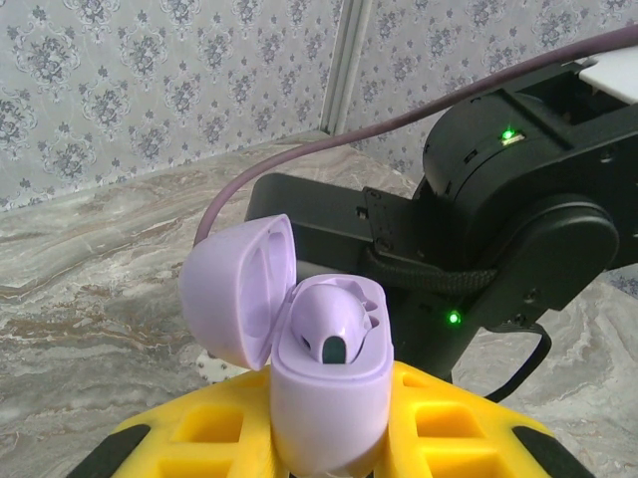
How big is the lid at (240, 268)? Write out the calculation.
Physical size ≈ 2.6 cm
Edge pixels: (210, 352), (258, 220)
Apparent size = √((258 − 210)² + (352 − 220)²) = 140 px
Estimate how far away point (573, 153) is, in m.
0.119
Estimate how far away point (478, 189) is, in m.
0.133
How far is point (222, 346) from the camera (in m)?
0.066
